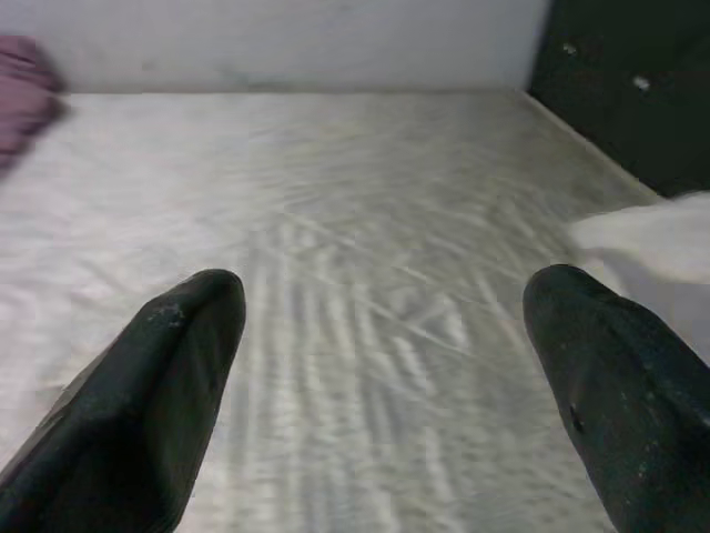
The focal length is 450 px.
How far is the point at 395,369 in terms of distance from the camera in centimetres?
54.6

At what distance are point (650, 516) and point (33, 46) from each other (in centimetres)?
140.9

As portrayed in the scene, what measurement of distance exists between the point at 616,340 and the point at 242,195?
801mm

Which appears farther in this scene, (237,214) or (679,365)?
(237,214)

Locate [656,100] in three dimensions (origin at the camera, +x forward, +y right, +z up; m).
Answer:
(0.877, 0.584, 0.322)

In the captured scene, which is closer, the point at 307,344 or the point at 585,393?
the point at 585,393

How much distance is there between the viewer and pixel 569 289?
8.8 cm

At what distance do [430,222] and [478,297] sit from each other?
0.19 meters

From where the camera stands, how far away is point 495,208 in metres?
0.83

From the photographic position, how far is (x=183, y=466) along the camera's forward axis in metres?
0.07

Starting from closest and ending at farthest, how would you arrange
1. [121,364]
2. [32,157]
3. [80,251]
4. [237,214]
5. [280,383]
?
[121,364] < [280,383] < [80,251] < [237,214] < [32,157]

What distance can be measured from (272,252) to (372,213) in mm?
198

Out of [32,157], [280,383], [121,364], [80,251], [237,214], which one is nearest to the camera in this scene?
[121,364]

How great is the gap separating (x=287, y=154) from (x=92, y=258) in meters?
0.43

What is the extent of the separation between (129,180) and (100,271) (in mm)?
262

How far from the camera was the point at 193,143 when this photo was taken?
0.96 metres

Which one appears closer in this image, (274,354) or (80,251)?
(274,354)

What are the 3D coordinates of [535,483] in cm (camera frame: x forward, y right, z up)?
(44.8, 17.8, -21.7)

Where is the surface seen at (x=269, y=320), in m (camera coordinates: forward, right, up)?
(0.595, -0.116, -0.072)

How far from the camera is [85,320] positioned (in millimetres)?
583

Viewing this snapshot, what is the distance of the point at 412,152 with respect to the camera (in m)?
0.97

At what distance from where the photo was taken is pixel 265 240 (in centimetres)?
72.4

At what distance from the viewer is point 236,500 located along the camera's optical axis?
423 mm
